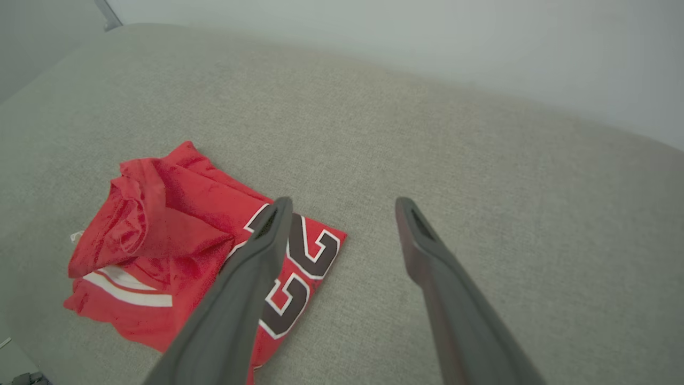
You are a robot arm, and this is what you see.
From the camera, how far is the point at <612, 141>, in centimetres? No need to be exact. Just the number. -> 31
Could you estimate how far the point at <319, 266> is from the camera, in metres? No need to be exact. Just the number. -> 0.22
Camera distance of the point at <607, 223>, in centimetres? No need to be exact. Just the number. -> 25
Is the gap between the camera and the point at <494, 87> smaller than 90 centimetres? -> yep
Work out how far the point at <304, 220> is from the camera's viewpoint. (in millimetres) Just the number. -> 234
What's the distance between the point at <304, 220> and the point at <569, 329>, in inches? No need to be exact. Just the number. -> 9
